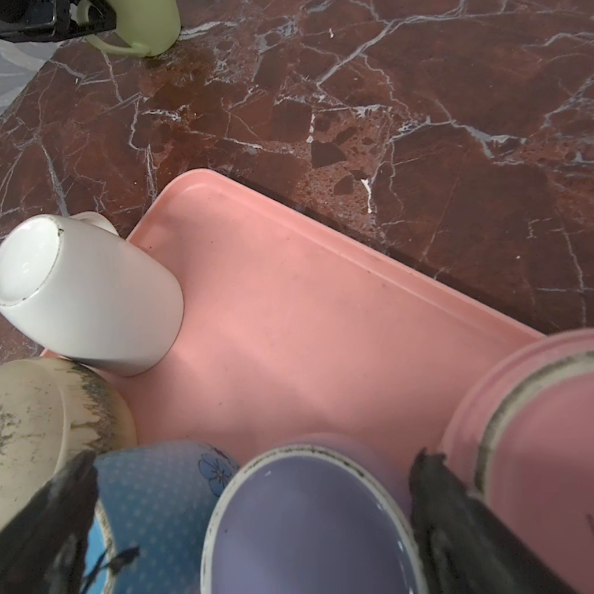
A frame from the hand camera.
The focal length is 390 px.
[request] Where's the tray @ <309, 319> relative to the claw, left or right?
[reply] right
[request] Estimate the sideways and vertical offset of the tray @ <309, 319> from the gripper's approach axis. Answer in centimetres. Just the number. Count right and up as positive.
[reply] (3.6, -6.0)
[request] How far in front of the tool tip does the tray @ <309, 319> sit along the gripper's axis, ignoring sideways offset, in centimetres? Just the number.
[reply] 14.0
